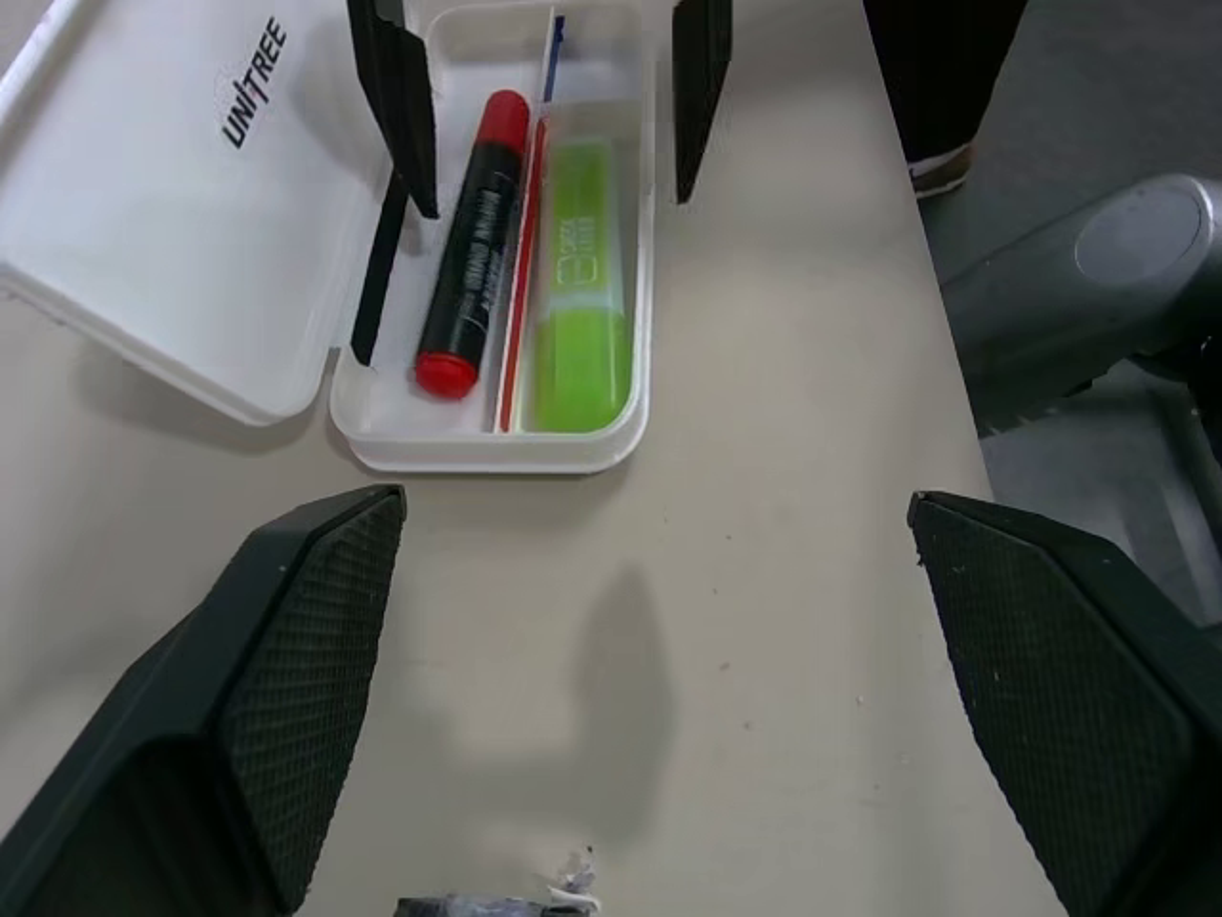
Prompt: What depth does the camera see the green marker at? [cm] Round it. Write numbers in words.
Response: twenty-two centimetres

Prompt: is the green marker thinner than 4.3 centimetres across
Response: yes

